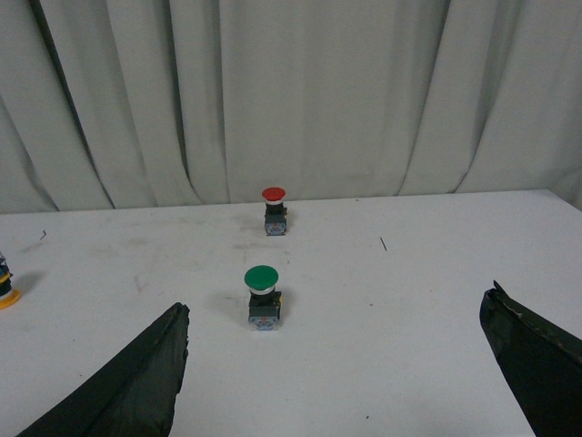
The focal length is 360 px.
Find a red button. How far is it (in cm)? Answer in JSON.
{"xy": [274, 193], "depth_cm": 58.1}
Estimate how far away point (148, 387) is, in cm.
7.7
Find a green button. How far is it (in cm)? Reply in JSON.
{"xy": [261, 277], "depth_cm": 40.4}
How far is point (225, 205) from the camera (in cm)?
70.1
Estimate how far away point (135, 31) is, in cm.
51.6
